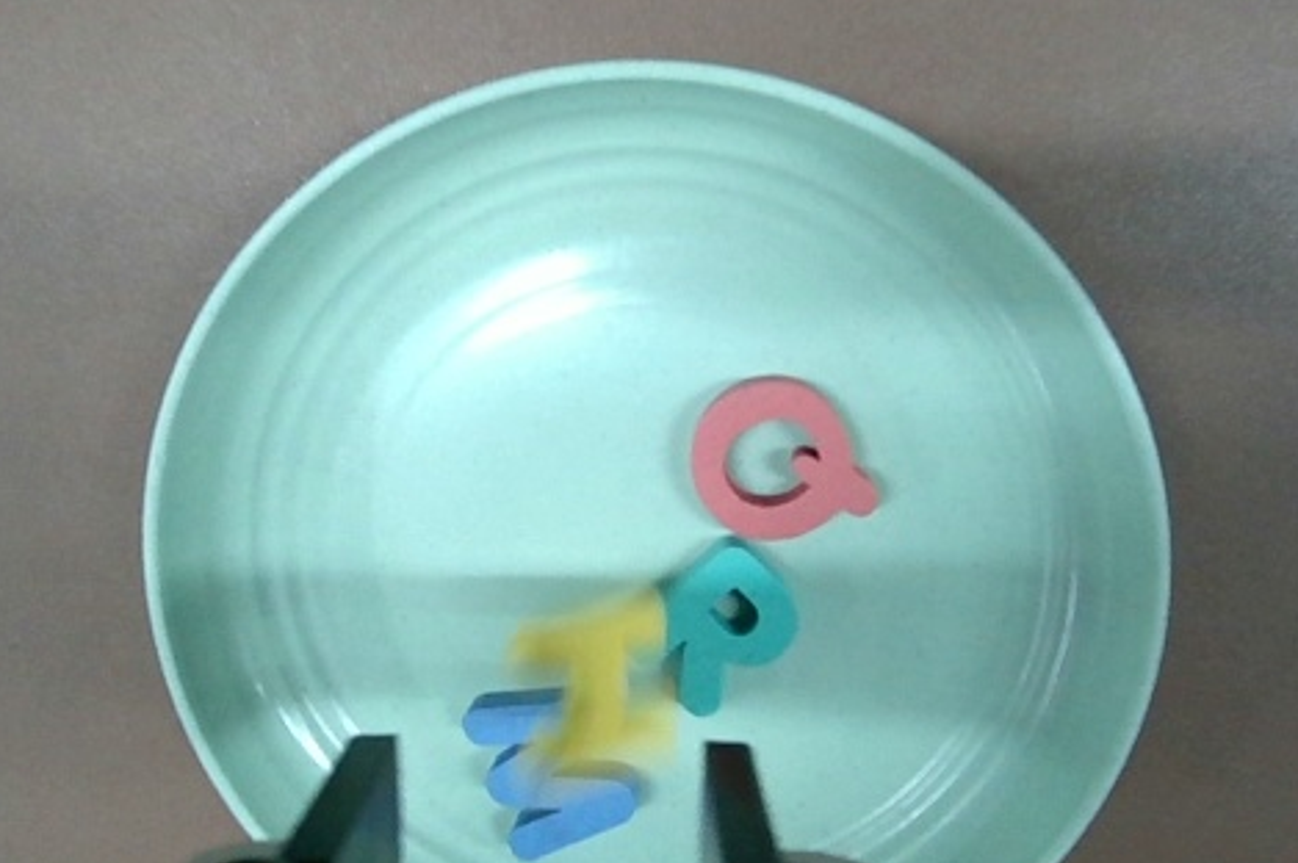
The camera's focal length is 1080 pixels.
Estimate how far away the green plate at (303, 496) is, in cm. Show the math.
Physical size ≈ 19.7 cm
Edge pixels: (180, 719), (1116, 346)
Size in the image = √((1116 - 180)² + (719 - 346)²) = 1008 px
Distance from the camera = focal length × physical size / size in the image = 1080 × 19.7 / 1008 = 21.1 cm
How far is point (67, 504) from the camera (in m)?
0.245
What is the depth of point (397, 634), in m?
0.239
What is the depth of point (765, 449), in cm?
22.3
